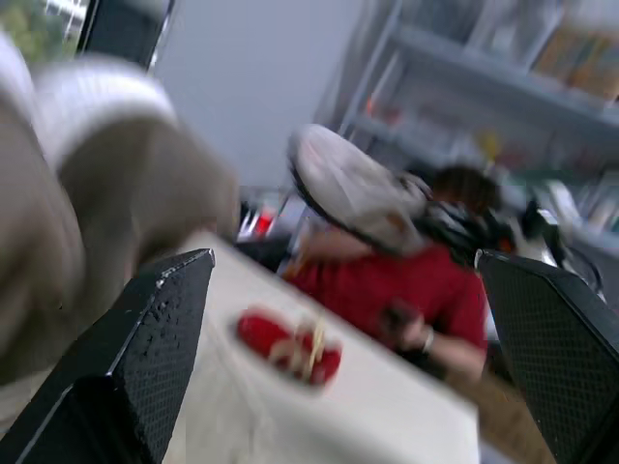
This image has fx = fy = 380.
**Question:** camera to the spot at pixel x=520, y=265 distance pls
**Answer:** Roughly 8.4 cm from the viewpoint.

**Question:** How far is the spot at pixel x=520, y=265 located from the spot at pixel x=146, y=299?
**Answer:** ~7.7 cm

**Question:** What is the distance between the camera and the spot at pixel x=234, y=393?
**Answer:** Its depth is about 43.8 cm.

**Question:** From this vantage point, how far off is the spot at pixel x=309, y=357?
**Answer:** Roughly 49.4 cm from the viewpoint.

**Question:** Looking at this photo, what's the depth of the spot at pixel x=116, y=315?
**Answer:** 6.5 cm or so.

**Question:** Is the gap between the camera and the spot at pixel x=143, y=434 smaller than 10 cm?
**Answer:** Yes

